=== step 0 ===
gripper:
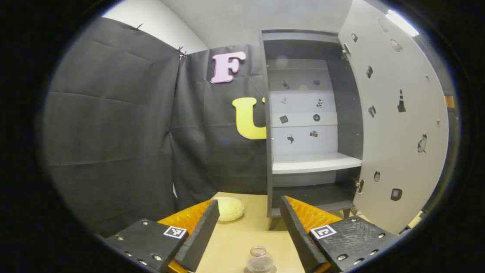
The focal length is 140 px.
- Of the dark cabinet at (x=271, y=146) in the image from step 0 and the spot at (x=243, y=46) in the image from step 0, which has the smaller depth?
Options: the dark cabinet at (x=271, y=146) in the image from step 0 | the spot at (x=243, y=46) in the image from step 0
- the dark cabinet at (x=271, y=146) in the image from step 0
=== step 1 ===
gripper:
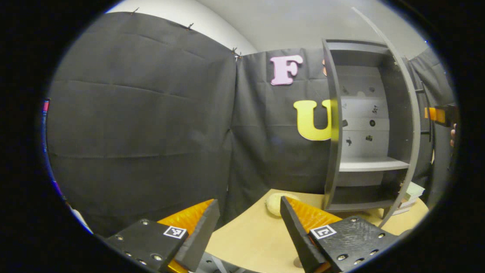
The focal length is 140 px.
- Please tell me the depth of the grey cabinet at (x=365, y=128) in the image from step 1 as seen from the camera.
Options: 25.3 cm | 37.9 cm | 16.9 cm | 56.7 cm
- 56.7 cm
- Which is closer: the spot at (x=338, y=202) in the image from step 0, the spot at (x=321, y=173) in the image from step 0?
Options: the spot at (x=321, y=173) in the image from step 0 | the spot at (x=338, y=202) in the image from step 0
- the spot at (x=338, y=202) in the image from step 0
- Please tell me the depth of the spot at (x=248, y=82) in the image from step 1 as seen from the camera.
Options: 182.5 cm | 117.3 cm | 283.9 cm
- 117.3 cm
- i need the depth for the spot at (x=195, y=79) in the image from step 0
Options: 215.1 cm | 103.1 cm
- 103.1 cm
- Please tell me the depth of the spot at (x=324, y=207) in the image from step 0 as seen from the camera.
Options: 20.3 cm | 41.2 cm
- 41.2 cm
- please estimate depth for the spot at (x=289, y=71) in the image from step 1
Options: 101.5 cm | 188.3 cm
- 101.5 cm
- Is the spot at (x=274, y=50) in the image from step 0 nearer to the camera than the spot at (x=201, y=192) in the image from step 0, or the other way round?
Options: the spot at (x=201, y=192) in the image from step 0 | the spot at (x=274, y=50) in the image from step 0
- the spot at (x=274, y=50) in the image from step 0
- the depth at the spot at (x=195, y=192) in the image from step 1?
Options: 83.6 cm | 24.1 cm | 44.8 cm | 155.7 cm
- 83.6 cm
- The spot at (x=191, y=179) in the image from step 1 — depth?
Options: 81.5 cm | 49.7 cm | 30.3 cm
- 81.5 cm
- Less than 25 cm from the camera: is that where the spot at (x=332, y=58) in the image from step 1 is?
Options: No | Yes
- No
